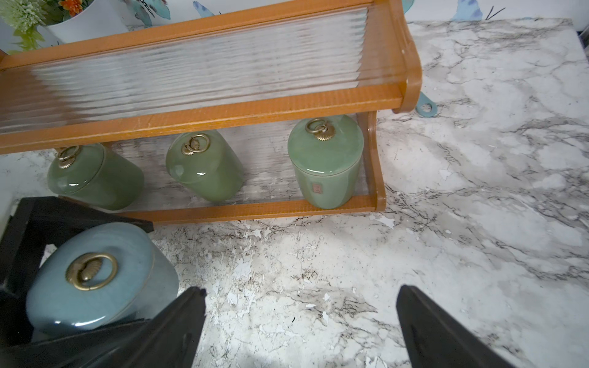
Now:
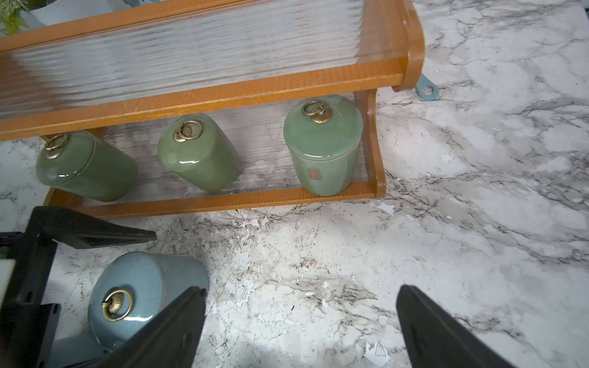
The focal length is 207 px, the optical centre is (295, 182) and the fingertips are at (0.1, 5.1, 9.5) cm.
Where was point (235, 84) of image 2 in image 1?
[244, 103]
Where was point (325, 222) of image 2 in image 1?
[326, 234]
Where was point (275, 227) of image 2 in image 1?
[277, 238]
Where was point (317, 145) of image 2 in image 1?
[320, 161]
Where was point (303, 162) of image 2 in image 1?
[306, 177]
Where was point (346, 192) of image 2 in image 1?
[347, 205]
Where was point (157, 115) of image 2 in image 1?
[169, 131]
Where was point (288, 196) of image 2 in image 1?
[291, 208]
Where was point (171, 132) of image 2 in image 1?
[180, 145]
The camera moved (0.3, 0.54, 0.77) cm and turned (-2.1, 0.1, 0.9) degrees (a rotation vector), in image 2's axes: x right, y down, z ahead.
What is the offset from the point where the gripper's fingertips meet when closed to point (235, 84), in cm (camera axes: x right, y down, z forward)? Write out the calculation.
Same point in image 1: (244, 103)
Lens distortion: small
Without the rotation = (244, 103) rotated by (2.1, -0.1, -0.9) degrees = (242, 95)
Shift in y = 95 - 84 = 11 px
Pixels from centre = 95 - 182 = -87 px
Depth = (focal length * move down - pixels from centre * move ahead) / shift = (207 * 0.54 - (-87) * 0.77) / 11 = (111.78 - (-66.99)) / 11 = 178.77 / 11 = 16.3 cm
Right of the camera ≈ -4.8 cm
Down from the camera ≈ -7.3 cm
Offset = (right, down, depth) - fingertips = (-4.8, -7.3, 16.3) - (0.1, 5.1, 9.5) = (-4.9, -12.4, 6.8) cm
Is that point where the fingertips would close? no
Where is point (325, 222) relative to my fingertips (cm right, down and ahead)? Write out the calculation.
Same point in image 1: (326, 234)
Lens distortion: small
Without the rotation = (326, 234) rotated by (2.1, -0.1, -0.9) degrees = (326, 226)
Shift in y = 226 - 222 = 4 px, too small to triangulate
Depth by eye ≈ 27.5 cm
Right of the camera ≈ 3.9 cm
Down from the camera ≈ 4.9 cm
Offset = (right, down, depth) - fingertips = (3.9, 4.9, 27.5) - (0.1, 5.1, 9.5) = (3.8, -0.2, 18.0) cm
Is that point where the fingertips would close? no
